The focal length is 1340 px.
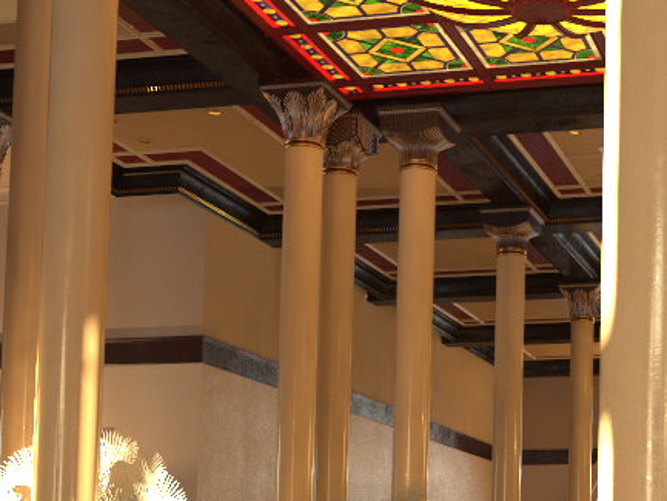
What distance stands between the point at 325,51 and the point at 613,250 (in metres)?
9.99

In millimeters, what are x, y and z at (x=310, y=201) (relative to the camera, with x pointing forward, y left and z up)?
(13038, 207, 434)

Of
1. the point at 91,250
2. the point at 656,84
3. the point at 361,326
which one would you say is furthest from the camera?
the point at 361,326

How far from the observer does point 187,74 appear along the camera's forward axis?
13.7 meters

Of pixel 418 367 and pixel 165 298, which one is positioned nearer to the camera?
pixel 418 367

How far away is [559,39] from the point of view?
1253cm

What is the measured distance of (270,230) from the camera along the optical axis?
18.8 m

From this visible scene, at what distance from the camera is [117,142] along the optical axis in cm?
1622

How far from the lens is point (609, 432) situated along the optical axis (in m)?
3.20

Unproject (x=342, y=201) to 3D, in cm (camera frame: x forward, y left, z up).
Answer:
(1382, -9, 47)

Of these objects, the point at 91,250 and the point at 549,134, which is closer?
the point at 91,250

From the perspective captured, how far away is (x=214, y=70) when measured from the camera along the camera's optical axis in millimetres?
13093

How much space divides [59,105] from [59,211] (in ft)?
1.99

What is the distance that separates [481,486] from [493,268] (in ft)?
26.2

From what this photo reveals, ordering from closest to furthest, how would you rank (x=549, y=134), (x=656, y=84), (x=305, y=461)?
(x=656, y=84), (x=305, y=461), (x=549, y=134)

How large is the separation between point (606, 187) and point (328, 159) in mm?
10590

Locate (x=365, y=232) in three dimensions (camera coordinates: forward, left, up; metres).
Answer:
(18.32, -0.42, 0.23)

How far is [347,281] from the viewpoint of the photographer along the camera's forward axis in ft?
44.8

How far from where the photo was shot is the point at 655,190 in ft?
10.7

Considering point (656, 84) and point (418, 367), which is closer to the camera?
point (656, 84)

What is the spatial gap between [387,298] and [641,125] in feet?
61.9

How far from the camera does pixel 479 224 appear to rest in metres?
17.7

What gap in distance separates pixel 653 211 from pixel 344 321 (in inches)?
408
